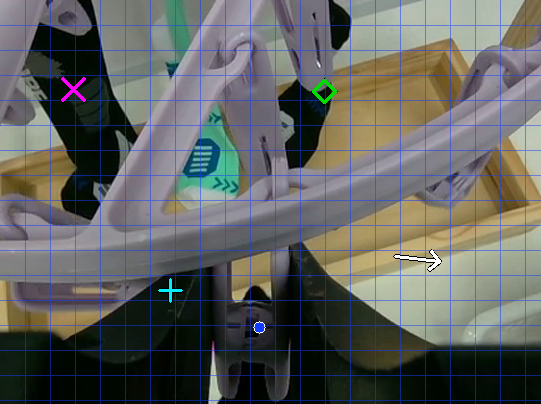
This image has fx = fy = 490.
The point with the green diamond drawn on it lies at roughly 19.6 in from the camera.
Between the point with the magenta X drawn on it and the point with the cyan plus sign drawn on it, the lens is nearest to the point with the cyan plus sign drawn on it.
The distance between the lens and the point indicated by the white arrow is 21.2 in.
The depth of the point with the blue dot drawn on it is 4.9 in.
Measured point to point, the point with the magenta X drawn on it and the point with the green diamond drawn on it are 9.5 in apart.
